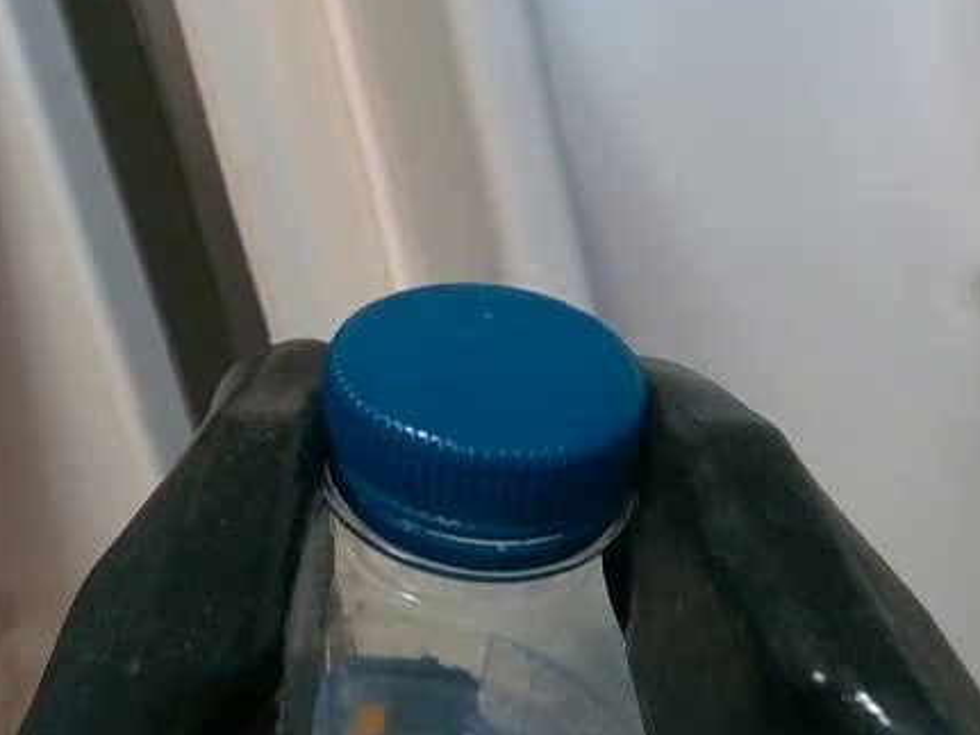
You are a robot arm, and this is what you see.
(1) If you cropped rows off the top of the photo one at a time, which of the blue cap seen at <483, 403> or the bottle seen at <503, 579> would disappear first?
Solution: the blue cap
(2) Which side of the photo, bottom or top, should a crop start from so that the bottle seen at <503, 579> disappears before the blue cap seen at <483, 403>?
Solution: bottom
